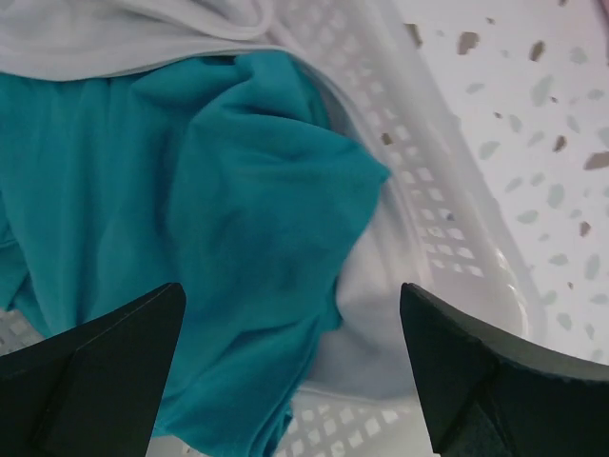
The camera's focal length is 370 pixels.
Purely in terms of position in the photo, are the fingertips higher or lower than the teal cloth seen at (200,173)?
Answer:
The fingertips are lower in the photo.
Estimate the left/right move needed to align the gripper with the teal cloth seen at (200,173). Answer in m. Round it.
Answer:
From here, 0.04 m to the left.
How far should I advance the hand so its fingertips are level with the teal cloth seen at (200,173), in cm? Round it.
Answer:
I'd say 5 cm.
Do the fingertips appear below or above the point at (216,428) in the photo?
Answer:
In the photo, the fingertips are above the point at (216,428).
